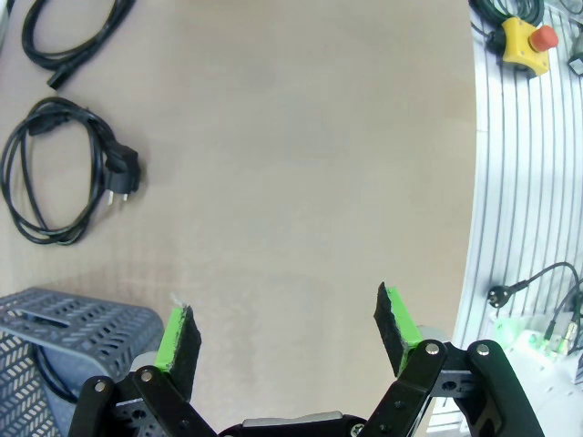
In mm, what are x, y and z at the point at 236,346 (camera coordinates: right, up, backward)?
(-56, -124, -315)

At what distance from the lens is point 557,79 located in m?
0.414

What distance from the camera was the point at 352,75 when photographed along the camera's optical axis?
0.285 metres

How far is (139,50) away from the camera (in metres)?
0.281

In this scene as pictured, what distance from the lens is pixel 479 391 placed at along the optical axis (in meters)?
0.081

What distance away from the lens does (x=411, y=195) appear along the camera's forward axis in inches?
11.72

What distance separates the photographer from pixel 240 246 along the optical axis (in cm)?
30.3

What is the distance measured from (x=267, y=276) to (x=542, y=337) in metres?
0.488

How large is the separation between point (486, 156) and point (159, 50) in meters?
0.459

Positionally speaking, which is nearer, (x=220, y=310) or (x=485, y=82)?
(x=220, y=310)

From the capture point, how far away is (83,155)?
0.293 metres

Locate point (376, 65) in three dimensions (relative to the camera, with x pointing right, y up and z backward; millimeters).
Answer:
(80, 151, -284)

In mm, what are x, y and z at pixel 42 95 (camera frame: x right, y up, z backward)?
(-290, 149, -284)

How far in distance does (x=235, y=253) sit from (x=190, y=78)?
6.81 inches

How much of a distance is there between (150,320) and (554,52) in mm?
752

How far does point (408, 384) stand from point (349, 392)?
280 mm

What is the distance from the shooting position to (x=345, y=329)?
0.312 metres

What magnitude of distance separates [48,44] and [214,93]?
241 mm

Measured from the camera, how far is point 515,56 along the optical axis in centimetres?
37.3

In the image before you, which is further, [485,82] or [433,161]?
[485,82]
